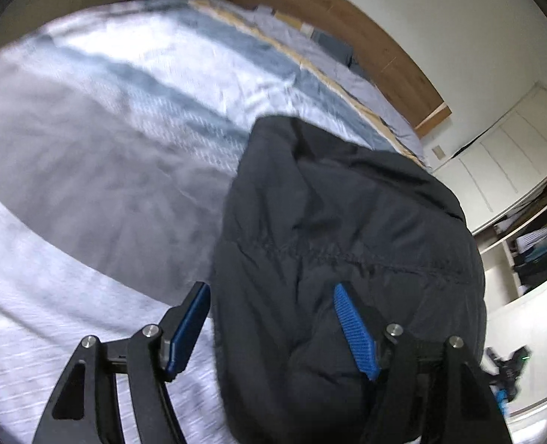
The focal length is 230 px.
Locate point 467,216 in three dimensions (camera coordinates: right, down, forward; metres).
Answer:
(1.563, -0.050, 1.367)

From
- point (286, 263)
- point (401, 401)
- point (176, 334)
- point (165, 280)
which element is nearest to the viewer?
point (401, 401)

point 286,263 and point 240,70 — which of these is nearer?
point 286,263

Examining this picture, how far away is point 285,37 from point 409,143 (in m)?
0.95

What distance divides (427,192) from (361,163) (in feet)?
0.31

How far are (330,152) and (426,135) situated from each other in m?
1.97

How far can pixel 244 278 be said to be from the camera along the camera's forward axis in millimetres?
117

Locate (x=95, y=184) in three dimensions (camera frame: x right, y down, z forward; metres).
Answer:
(-0.142, -0.031, 0.142)

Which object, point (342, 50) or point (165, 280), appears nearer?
point (165, 280)

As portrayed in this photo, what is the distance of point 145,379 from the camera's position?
45 mm

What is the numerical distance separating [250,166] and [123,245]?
106mm

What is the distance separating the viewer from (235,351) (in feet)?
0.32

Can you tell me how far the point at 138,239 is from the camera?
148mm

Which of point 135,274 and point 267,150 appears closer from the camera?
point 135,274

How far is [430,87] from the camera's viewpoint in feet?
3.87

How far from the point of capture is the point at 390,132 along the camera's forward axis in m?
1.12

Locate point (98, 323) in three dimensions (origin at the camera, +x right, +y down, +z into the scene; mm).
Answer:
(-109, 63, 103)

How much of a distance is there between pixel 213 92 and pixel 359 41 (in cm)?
136.6

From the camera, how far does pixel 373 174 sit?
206 mm

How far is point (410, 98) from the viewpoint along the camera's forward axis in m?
1.28

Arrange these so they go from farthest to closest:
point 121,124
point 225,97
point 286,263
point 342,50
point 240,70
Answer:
point 342,50 → point 240,70 → point 225,97 → point 121,124 → point 286,263

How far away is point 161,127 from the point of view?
0.21 meters

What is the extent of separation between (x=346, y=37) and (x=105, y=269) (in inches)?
63.37
